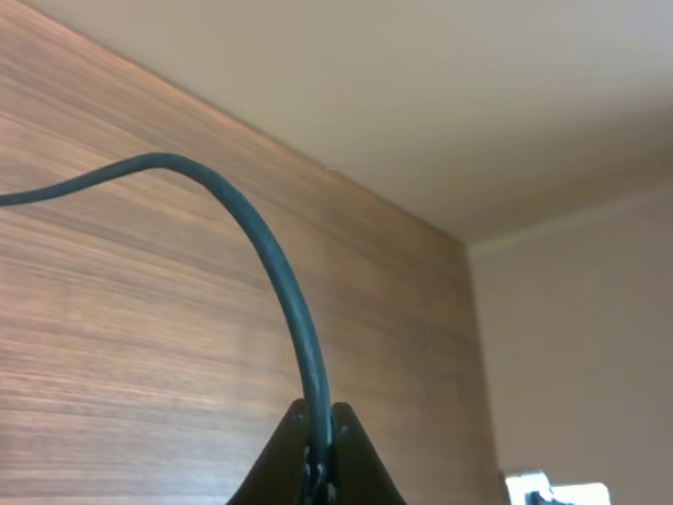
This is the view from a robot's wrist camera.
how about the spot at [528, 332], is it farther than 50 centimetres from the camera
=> Yes.
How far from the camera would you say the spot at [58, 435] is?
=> 41.0 centimetres.
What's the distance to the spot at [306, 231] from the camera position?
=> 71.5 centimetres.
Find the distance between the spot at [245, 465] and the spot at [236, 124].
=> 43.2 centimetres.
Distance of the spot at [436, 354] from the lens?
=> 87.0 centimetres.
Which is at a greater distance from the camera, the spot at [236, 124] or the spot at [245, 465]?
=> The spot at [236, 124].
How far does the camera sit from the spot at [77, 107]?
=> 51.2 centimetres.
